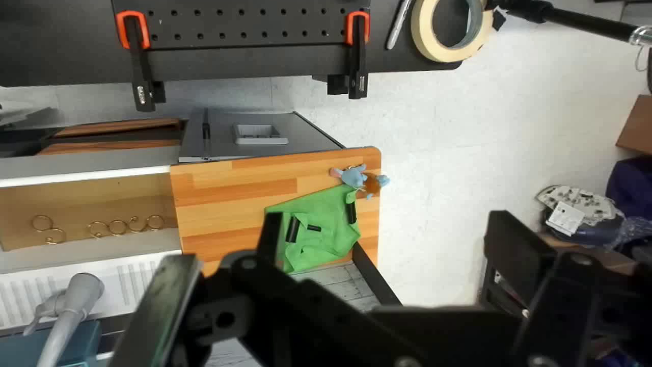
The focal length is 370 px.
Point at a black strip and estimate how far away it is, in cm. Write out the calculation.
Location: (293, 228)
Opposite edges: (290, 242), (295, 217)
Apparent size = √((295 - 290)² + (242 - 217)²) = 25 px
Real size ≈ 5.2 cm
Distance = focal length × real size / apparent size = 370 × 5.2 / 25 = 77.0 cm
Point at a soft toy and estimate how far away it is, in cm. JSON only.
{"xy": [368, 182], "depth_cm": 73.7}
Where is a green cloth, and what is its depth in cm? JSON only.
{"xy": [318, 208], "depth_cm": 73.3}
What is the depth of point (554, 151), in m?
1.585
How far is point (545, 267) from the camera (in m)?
0.123
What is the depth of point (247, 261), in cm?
11.4
